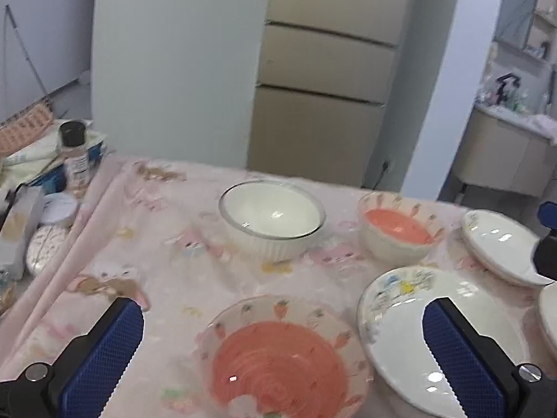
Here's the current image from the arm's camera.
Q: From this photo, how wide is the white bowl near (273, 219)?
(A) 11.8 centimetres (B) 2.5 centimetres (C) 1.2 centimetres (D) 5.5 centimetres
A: A
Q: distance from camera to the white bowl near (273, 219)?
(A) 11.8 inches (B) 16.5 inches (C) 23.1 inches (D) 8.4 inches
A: B
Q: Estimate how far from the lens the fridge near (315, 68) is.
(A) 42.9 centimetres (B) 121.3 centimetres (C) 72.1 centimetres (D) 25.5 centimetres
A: B
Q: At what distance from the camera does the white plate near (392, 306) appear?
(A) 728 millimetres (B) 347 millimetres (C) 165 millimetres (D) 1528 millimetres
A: B
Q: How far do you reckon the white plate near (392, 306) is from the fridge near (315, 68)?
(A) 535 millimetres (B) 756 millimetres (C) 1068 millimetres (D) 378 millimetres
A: C
